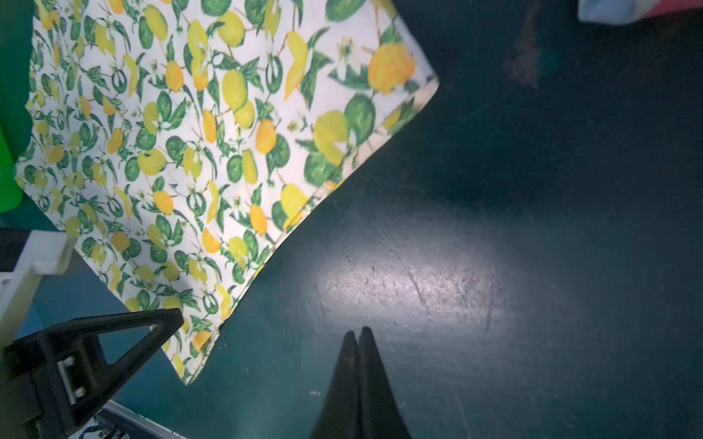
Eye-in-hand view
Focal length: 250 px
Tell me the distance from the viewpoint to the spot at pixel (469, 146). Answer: Maybe 12.7 cm.
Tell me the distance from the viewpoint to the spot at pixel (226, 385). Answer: Maybe 26.2 cm.
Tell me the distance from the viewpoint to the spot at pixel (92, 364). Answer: Maybe 16.9 cm.
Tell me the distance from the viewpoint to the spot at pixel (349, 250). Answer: Maybe 16.8 cm.
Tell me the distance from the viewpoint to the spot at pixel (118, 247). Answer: Maybe 26.6 cm.
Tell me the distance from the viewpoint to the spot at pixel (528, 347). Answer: Maybe 13.5 cm.
